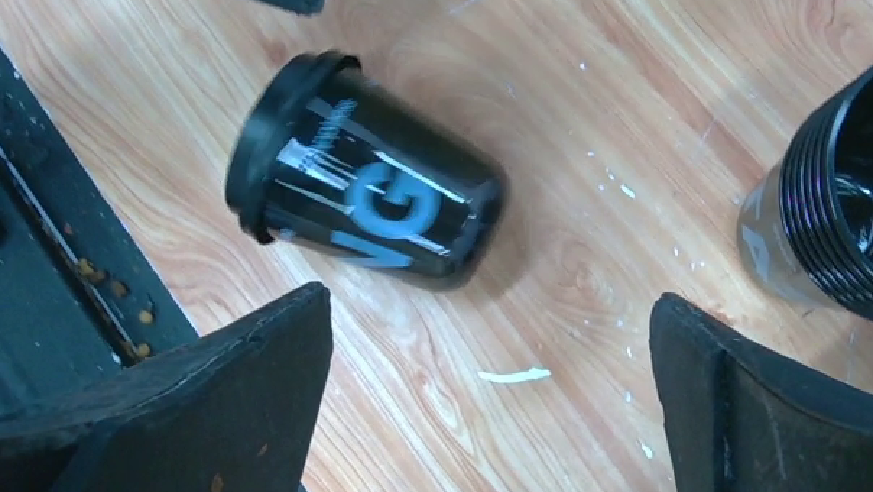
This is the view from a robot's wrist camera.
Q1. from the fingertips, is the black coffee cup near (356, 183) under 9.7 in away
a. Yes
b. No
A1. a

